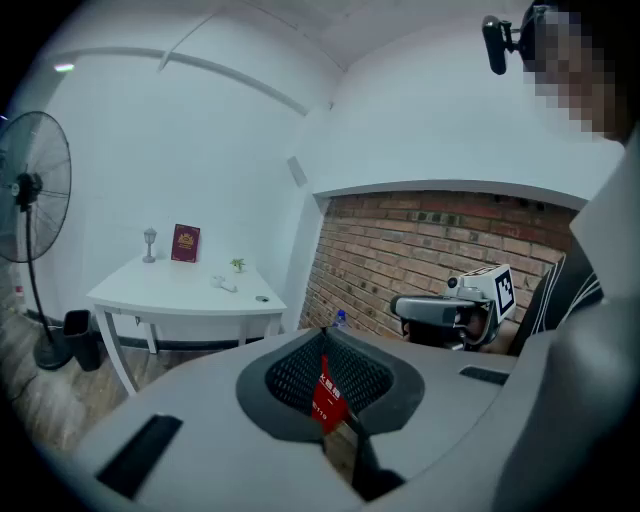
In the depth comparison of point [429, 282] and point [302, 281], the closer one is point [429, 282].
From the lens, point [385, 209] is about 777 mm away.
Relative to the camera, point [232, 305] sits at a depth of 523 mm.
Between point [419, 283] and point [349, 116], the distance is 1203 mm.
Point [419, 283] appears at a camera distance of 590 mm.
